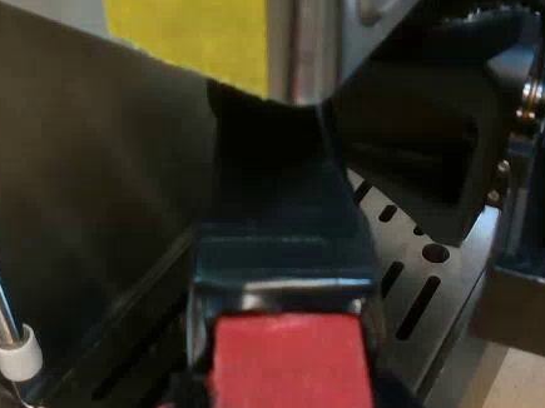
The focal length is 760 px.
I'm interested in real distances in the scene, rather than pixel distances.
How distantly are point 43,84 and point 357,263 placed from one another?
140mm

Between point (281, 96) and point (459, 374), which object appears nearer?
point (281, 96)

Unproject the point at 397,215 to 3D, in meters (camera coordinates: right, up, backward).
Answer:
(0.054, -0.005, -0.330)

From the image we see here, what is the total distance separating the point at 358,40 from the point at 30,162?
0.141 m

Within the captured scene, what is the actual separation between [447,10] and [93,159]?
11.9 cm

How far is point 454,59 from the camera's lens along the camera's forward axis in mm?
167

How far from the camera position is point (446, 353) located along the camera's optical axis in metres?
0.276

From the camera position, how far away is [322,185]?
112mm

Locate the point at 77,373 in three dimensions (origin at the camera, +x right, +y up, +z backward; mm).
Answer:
(-69, -60, -262)

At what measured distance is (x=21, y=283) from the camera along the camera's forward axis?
0.229 m

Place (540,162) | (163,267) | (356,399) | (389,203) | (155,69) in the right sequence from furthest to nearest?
(389,203) > (163,267) > (155,69) > (540,162) > (356,399)

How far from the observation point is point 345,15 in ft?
0.310

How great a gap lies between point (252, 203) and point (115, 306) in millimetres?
186

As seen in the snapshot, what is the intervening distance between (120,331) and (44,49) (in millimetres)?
113

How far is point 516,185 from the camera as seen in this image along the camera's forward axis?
161mm

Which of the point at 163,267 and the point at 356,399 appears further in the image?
the point at 163,267

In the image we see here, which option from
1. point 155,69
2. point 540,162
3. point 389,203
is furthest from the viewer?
point 389,203

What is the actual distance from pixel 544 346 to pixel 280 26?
0.290ft

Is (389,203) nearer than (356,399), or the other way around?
(356,399)

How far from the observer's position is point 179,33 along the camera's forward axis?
9.8cm

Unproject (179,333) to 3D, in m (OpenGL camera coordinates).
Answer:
(-0.034, -0.048, -0.278)

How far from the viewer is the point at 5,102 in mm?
200

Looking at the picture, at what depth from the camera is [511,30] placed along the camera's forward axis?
165 mm
